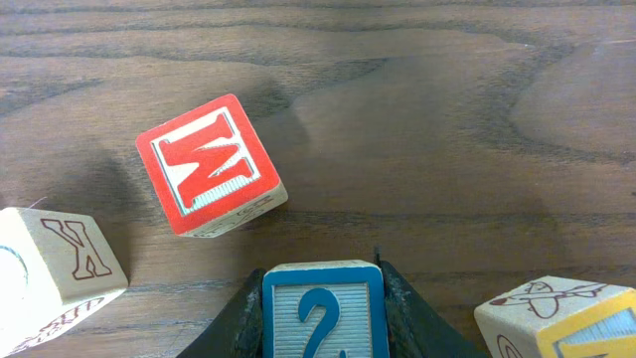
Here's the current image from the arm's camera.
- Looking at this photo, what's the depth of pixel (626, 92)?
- 0.126m
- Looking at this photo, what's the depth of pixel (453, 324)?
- 0.105m
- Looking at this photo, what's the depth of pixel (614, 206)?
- 0.116m
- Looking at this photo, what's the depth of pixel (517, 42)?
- 0.129m
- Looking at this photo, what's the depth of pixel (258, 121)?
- 0.119m
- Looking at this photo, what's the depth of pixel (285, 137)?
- 0.118m
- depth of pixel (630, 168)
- 0.119m
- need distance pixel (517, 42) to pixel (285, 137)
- 0.102m
